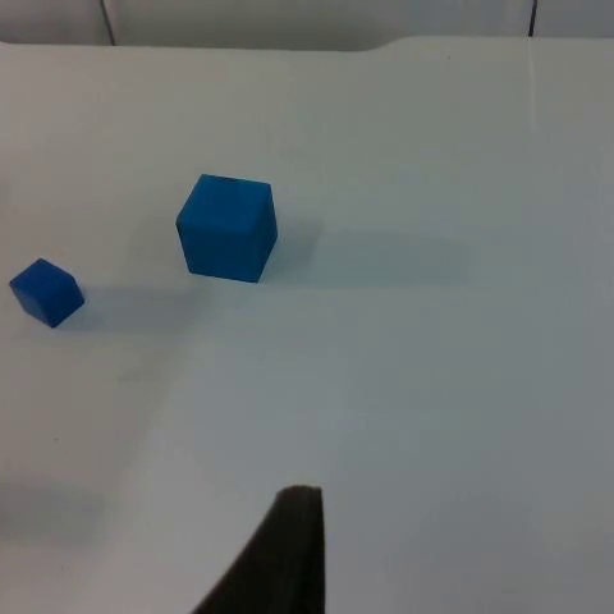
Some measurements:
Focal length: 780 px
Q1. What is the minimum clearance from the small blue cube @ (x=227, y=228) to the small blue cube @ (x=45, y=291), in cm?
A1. 6.9 centimetres

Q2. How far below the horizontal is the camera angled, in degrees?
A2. 48 deg

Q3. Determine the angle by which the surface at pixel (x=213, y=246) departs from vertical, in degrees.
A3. 3 deg

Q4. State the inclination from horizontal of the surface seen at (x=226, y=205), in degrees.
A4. 1 deg

